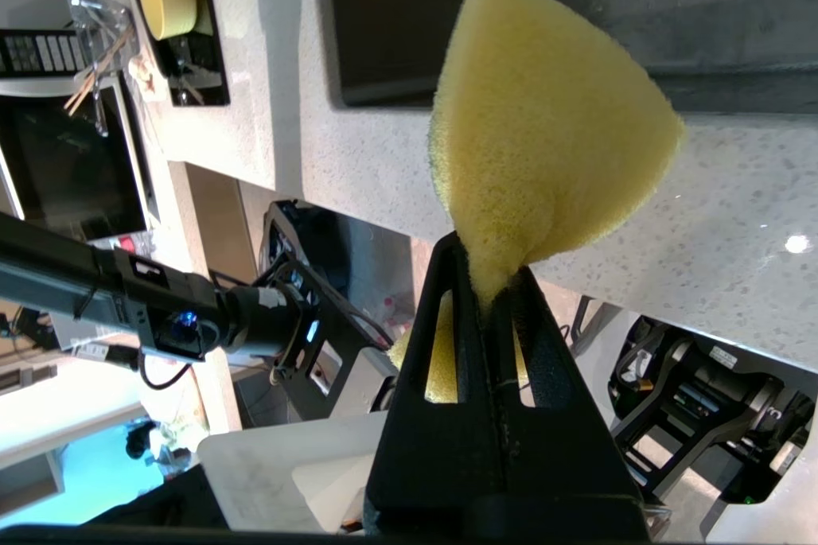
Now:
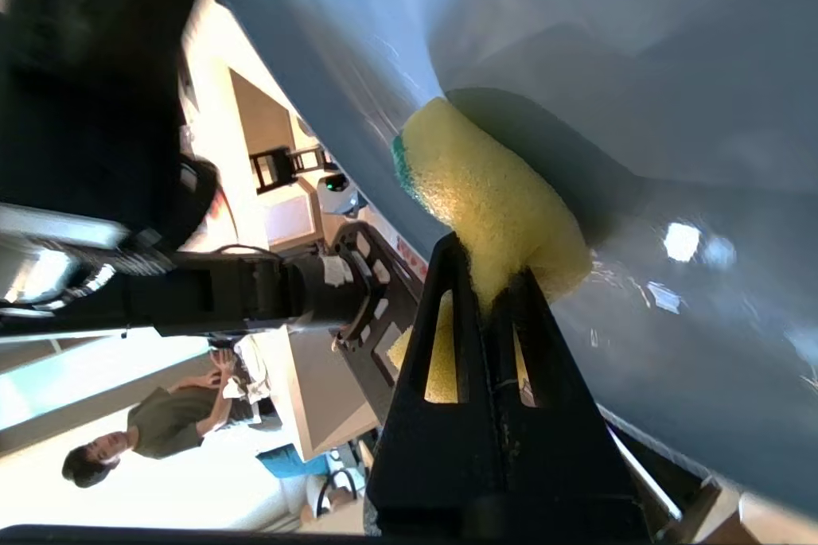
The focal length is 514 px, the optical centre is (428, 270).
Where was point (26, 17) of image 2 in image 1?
out of view
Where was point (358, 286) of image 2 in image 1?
[291, 311]
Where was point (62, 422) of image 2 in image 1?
out of view
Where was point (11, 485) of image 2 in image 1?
out of view
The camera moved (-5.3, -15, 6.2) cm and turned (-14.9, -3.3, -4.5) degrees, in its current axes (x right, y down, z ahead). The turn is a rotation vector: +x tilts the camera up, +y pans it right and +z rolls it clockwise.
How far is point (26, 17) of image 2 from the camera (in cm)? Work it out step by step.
Same point in image 1: out of view, so can't triangulate
Estimated depth: about 14.9 cm
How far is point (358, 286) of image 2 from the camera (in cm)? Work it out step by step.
Same point in image 1: (291, 311)
Lens distortion: small
Without the rotation = (291, 311) rotated by (14.9, 3.3, 4.5) degrees = (323, 167)
Disparity in y = 167 - 286 = -119 px
Pixels from centre = 167 - 270 = -103 px
Depth = (focal length * move down - pixels from centre * move ahead) / disparity = (514 * (-15) - (-103) * 6.2) / (-119) = (-7710 - (-638.6)) / (-119) = -7071.4 / (-119) = 59.4 cm
